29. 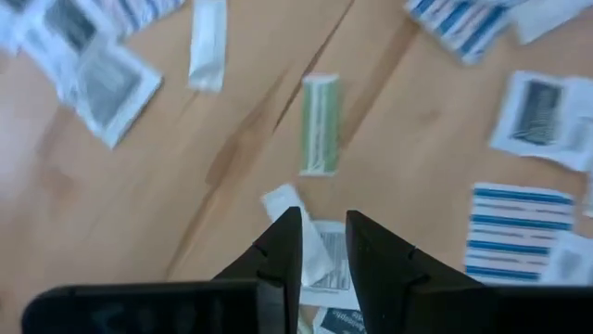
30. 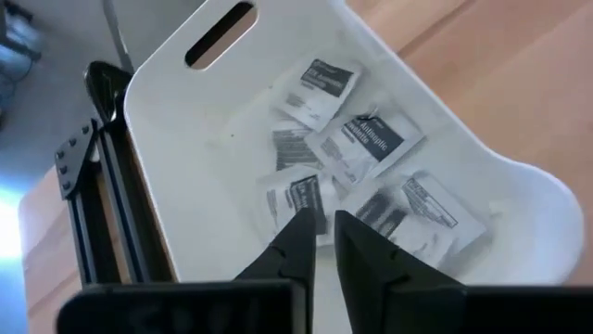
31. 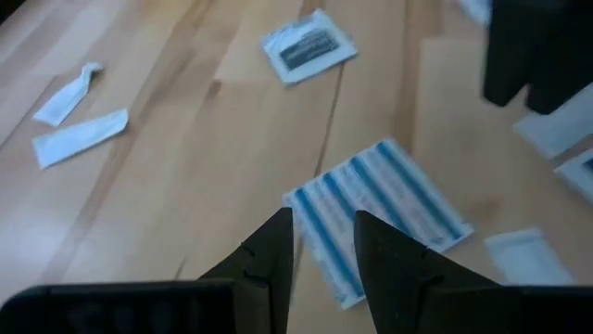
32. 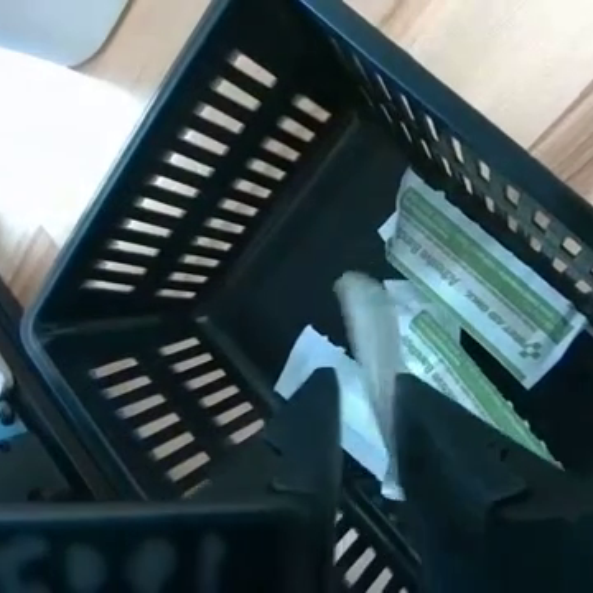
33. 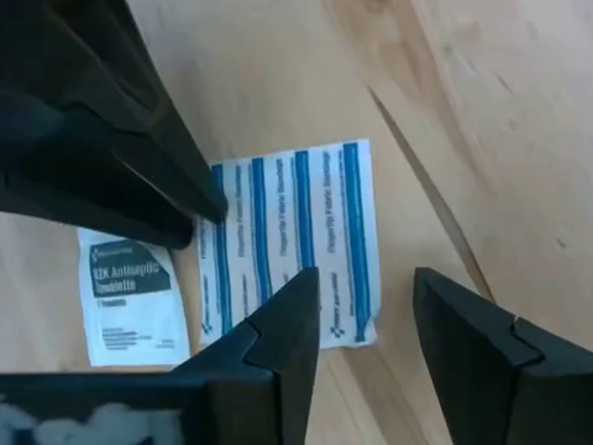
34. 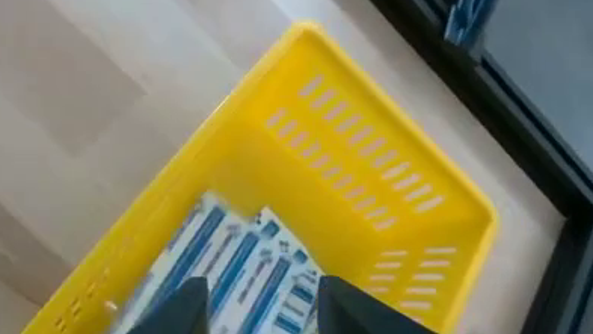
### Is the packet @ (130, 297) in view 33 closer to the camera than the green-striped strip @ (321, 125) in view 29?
yes

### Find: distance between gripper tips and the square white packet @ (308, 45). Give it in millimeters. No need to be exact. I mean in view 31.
136 mm

